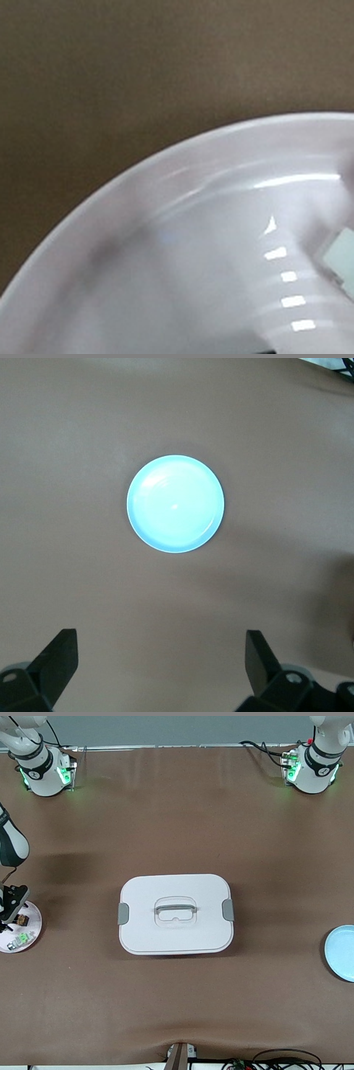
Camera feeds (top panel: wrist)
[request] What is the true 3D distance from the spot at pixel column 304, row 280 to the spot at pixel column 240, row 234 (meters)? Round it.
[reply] About 0.02 m.
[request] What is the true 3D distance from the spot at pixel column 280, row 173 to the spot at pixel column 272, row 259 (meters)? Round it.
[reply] About 0.02 m.
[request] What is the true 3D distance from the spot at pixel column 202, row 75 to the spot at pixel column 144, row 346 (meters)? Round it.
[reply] About 0.07 m.
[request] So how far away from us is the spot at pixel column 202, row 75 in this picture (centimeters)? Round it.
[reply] About 17 cm.
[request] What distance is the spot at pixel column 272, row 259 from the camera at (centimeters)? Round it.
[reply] About 16 cm.
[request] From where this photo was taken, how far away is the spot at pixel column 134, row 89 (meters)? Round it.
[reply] About 0.17 m.
